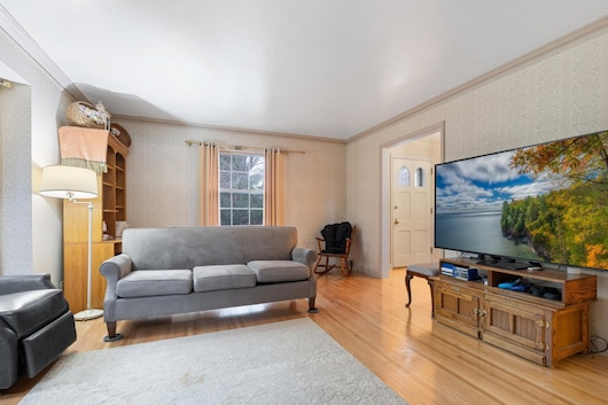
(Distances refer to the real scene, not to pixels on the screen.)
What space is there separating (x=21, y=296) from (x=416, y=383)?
9.07 ft

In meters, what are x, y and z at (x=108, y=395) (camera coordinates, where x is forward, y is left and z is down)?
(1.76, 1.15, 1.15)

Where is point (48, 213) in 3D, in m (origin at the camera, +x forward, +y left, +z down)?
(3.25, 2.69, 0.13)

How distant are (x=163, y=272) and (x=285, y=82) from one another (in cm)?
242

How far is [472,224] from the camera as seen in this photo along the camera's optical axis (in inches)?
110

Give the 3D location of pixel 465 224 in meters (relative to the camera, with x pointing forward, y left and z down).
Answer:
(2.87, -1.60, 0.22)

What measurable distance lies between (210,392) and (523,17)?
11.1 ft

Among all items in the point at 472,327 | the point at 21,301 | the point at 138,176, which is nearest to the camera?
the point at 21,301

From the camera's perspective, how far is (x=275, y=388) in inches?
70.4

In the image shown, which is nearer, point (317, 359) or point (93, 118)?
point (317, 359)

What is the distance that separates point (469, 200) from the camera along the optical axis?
2.83m

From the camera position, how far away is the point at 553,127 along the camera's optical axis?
2532mm

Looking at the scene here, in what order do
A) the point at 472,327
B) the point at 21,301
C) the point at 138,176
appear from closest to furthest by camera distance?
the point at 21,301 → the point at 472,327 → the point at 138,176

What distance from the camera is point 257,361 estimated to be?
212 cm

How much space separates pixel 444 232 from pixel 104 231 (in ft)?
13.9

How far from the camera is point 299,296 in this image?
3.15 meters

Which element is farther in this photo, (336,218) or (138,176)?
(336,218)

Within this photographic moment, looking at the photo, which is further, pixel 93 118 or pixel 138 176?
pixel 138 176

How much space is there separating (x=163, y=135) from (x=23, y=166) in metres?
2.21

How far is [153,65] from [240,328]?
2.77 metres

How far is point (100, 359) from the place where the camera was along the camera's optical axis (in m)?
2.20

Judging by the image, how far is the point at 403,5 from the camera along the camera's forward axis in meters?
2.16

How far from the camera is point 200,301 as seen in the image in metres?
2.81
